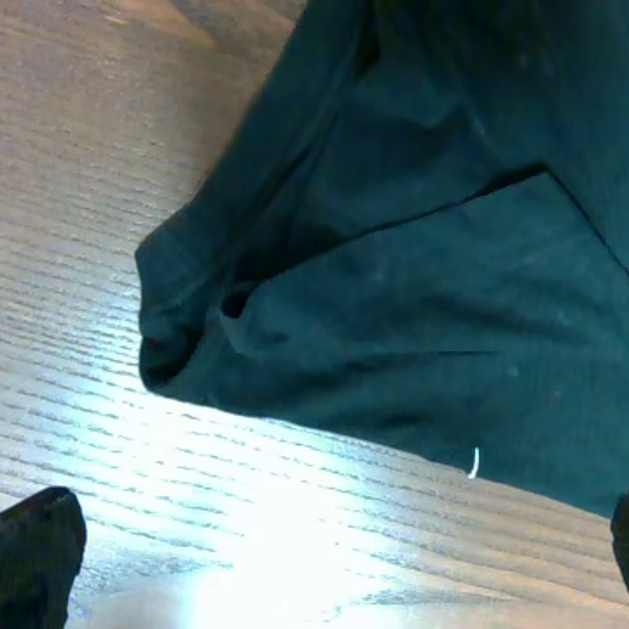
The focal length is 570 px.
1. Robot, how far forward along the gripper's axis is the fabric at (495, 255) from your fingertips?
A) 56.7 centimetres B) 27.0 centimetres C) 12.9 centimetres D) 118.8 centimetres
C
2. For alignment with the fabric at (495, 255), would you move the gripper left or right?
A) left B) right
B
